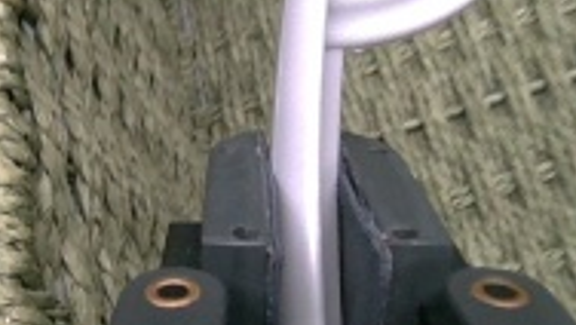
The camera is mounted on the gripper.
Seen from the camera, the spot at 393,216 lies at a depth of 8 centimeters.
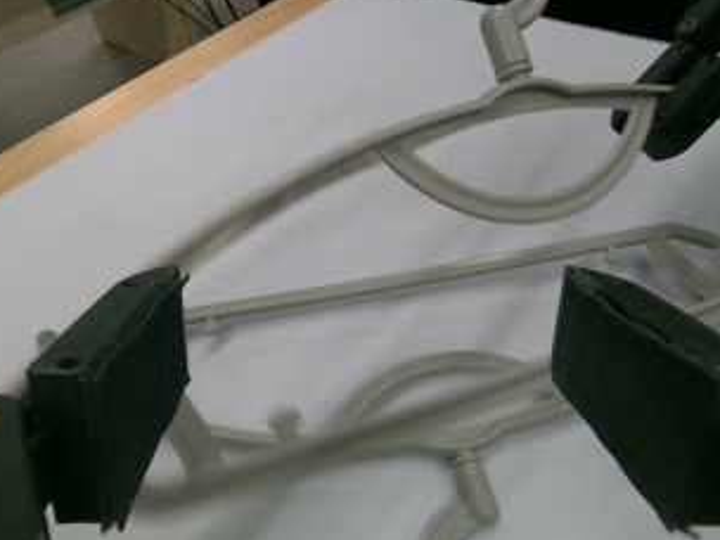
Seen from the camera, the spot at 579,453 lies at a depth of 24 centimeters.
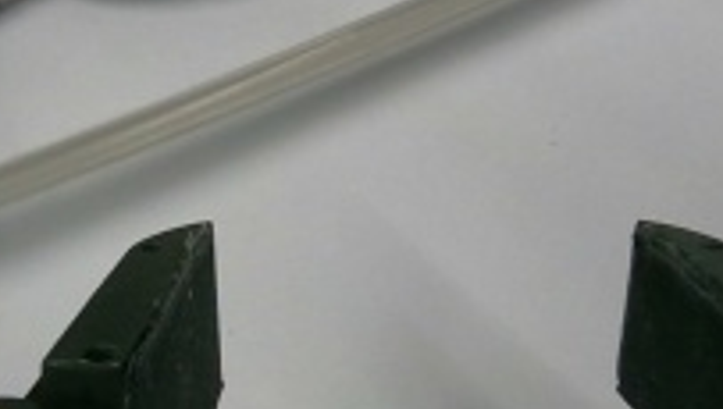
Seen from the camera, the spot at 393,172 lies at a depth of 18 centimeters.
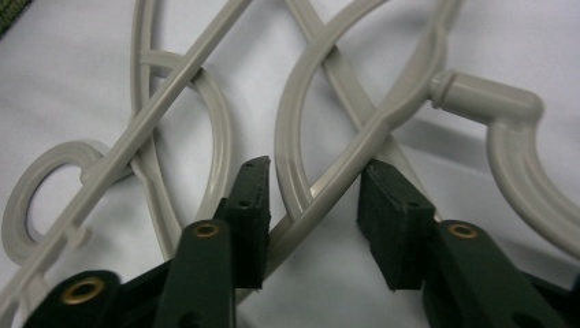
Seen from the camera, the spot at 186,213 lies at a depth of 13 centimeters.
